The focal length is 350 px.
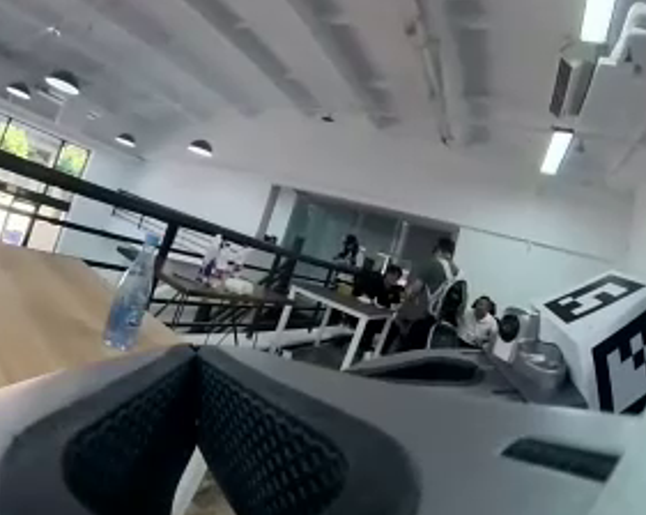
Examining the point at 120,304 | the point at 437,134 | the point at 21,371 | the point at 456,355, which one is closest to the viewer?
the point at 456,355

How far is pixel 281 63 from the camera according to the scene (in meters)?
4.82

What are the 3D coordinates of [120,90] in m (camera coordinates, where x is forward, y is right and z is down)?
(5.224, -3.684, -3.111)

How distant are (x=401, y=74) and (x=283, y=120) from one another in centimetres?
254.4

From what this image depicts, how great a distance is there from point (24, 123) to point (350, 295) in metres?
6.14

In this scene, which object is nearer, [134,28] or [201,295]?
[201,295]

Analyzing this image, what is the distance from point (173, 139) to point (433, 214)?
490.1 cm

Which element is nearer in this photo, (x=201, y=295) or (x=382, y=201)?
(x=201, y=295)

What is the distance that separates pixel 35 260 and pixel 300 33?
4.29m

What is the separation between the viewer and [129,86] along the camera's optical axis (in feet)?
17.51

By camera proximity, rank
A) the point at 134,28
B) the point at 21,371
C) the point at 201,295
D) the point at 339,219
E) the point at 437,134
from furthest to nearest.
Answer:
the point at 339,219 > the point at 437,134 > the point at 134,28 > the point at 201,295 > the point at 21,371

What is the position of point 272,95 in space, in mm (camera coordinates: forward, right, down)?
(5761, -783, -2875)

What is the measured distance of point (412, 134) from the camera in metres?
5.78

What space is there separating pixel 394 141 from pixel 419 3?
3.15 meters

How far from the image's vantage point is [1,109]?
161.94 inches

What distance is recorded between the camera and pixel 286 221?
6.10 m

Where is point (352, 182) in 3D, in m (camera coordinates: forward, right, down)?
(5.875, 0.523, -1.217)

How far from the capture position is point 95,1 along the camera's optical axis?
3.15m

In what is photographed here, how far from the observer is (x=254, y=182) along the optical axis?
6030 millimetres

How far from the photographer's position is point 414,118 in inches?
218.59

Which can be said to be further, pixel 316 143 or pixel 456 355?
pixel 316 143

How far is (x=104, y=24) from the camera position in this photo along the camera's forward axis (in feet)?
12.16

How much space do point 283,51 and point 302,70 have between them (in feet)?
1.60
